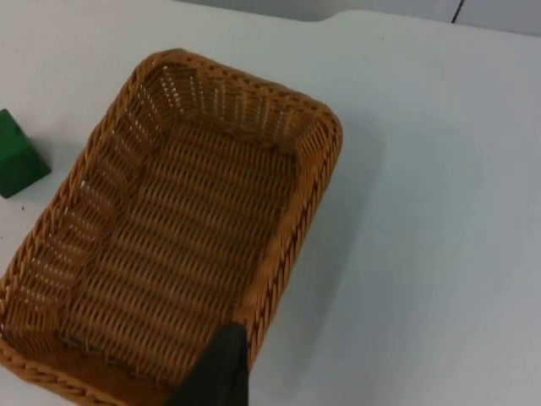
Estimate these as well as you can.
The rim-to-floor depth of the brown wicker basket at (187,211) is 6 centimeters.
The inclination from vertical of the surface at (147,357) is 89°.
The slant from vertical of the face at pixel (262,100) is 17°.
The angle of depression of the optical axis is 66°.
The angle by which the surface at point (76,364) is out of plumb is 18°.
